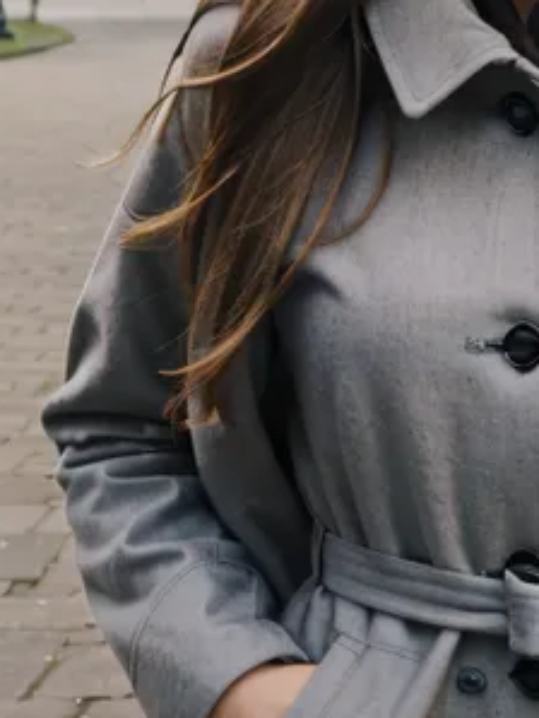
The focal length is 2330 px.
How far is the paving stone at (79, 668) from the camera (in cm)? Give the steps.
Edges: (39, 690), (129, 685)
Actual size ≈ 20.7 cm
Size in the image = sqrt((129 - 39)^2 + (690 - 685)^2) = 90 px
Distance = focal length * actual size / size in the image = 2330 * 20.7 / 90 = 535.9 cm
